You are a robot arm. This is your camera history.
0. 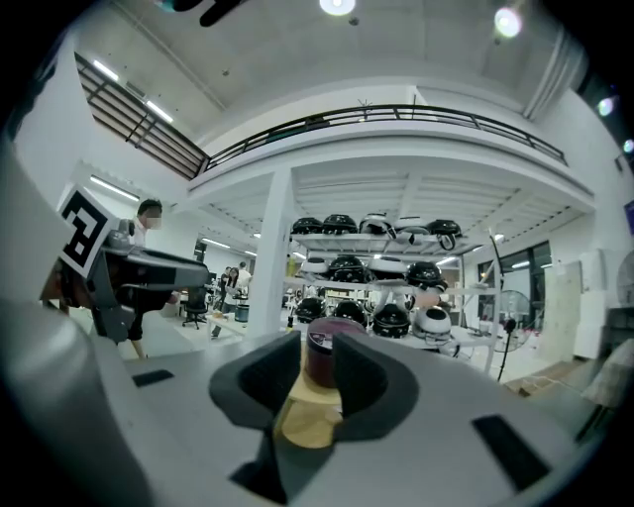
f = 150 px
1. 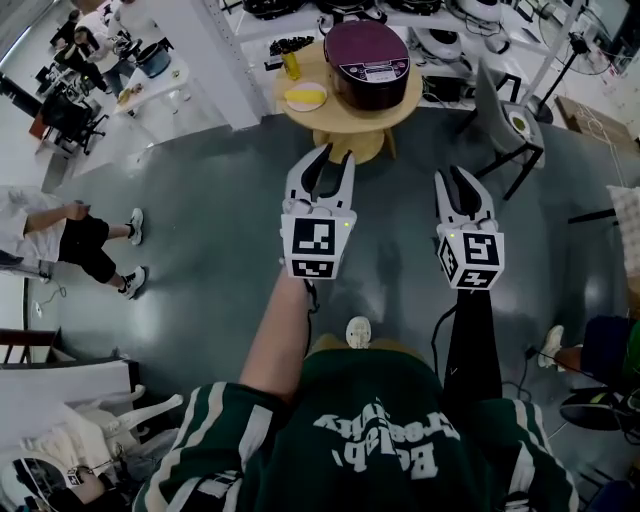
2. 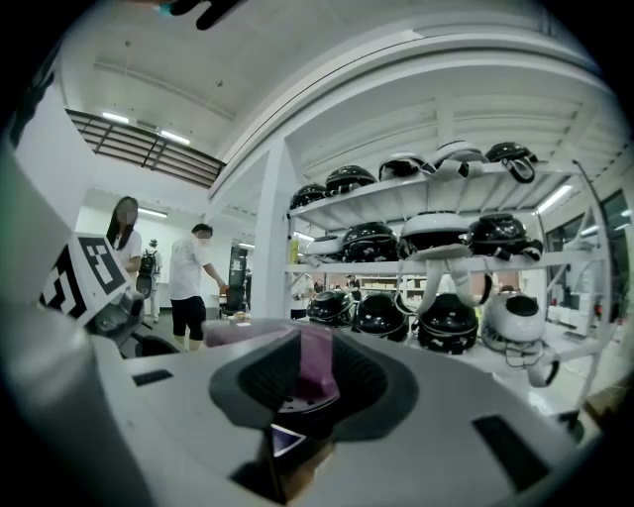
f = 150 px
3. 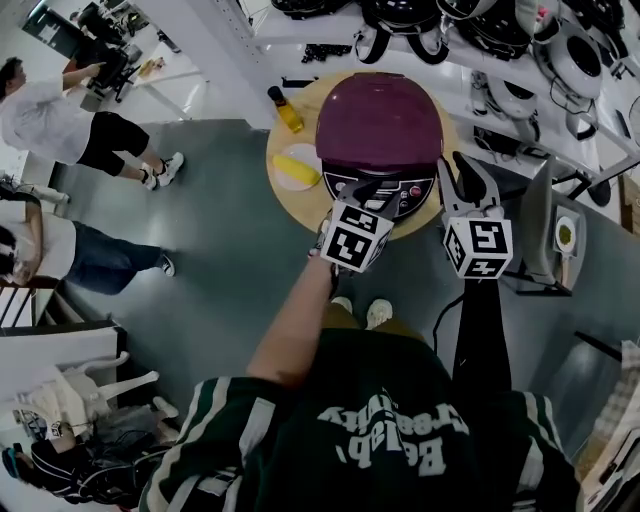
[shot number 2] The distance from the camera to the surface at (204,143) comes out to 3.53 m.
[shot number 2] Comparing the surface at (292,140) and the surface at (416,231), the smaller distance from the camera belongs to the surface at (416,231).
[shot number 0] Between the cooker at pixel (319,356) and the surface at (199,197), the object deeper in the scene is the surface at (199,197).
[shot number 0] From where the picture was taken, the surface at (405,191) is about 1.87 m away.
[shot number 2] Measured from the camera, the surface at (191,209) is 2.65 m away.
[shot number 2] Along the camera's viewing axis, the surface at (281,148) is 1.16 m out.
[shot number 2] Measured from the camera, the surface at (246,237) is 4.63 m away.
